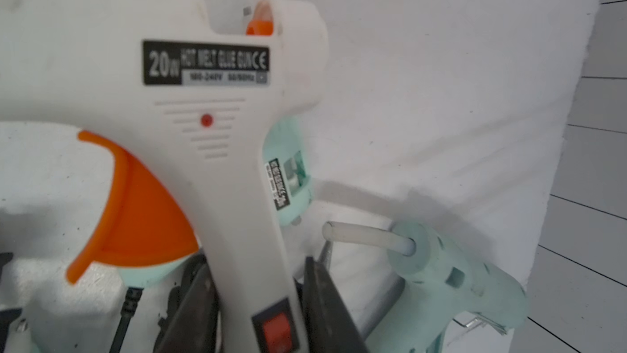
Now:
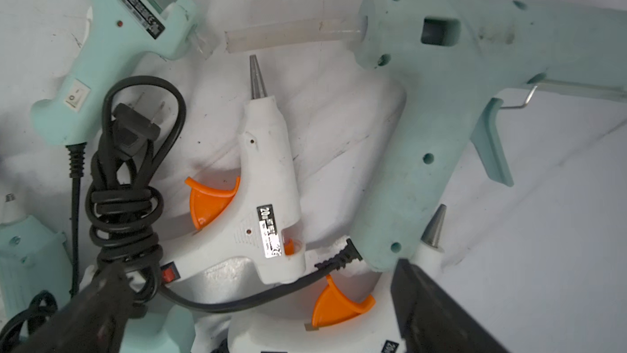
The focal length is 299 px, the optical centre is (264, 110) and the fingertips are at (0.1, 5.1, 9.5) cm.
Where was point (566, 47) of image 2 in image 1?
[497, 303]
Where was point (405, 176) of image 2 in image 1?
out of view
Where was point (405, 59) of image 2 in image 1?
[429, 286]
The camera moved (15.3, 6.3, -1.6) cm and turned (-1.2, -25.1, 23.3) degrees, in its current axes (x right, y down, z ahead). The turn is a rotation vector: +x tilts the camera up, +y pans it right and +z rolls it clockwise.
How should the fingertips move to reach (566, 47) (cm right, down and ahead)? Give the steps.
Same point in image 1: (497, 303)
Lens distortion: small
With the camera's turn undone = (497, 303) rotated by (1.2, 25.1, -23.3) degrees = (987, 217)
Shift in x = 987 − 566 = 421 px
Pixels from centre = 987 − 264 = 723 px
Depth = (focal length × move right − pixels from centre × move ahead) ÷ shift = (299 × 15.3 − 723 × (-1.6)) ÷ 421 = (4574.7 − (-1156.8)) ÷ 421 = 5731.5 ÷ 421 = 13.6 cm
Right of the camera ≈ 13.8 cm
Down from the camera ≈ -2.7 cm
From the fingertips = (right, down, depth) − fingertips = (13.8, -2.7, 13.6) − (0.1, 5.1, 9.5) = (13.7, -7.8, 4.1) cm
Between the fingers? no
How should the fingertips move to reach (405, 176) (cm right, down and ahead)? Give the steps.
Same point in image 1: out of view, so can't triangulate
Estimated depth ≈ 15.8 cm
Right of the camera ≈ 7.4 cm
Down from the camera ≈ 3.3 cm
From the fingertips = (right, down, depth) − fingertips = (7.4, 3.3, 15.8) − (0.1, 5.1, 9.5) = (7.3, -1.8, 6.3) cm
Between the fingers? no
